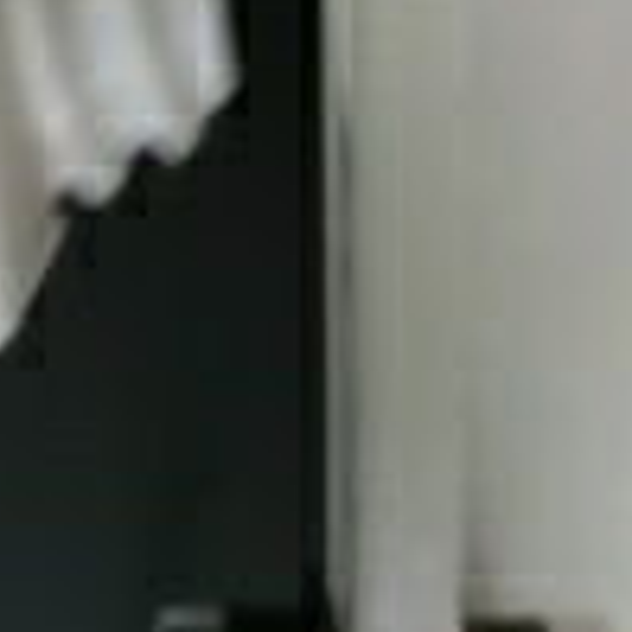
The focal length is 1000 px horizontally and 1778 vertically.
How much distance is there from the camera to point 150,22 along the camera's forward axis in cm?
10.7

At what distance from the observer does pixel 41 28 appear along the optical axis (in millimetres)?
106

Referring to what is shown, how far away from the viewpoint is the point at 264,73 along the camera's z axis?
0.435 ft

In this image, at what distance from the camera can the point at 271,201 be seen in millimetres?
135

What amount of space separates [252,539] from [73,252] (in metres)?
0.033

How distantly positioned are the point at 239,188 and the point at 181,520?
0.027 meters

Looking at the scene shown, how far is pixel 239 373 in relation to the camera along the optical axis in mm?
138

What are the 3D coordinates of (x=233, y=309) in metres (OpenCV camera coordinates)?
(-0.011, -0.001, 0.137)

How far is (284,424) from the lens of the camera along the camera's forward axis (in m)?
0.139

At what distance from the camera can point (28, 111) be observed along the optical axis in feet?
0.352

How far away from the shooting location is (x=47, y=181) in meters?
0.112

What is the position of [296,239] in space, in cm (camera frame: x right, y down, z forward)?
(-0.3, -0.6, 13.6)

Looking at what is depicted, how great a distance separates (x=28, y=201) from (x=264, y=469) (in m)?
0.043

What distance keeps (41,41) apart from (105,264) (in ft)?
0.103

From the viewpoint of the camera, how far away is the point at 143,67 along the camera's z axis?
0.108m

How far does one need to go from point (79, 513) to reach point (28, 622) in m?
0.011

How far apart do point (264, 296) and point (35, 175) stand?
1.44 inches

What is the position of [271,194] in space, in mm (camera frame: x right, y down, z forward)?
(-6, -9, 135)
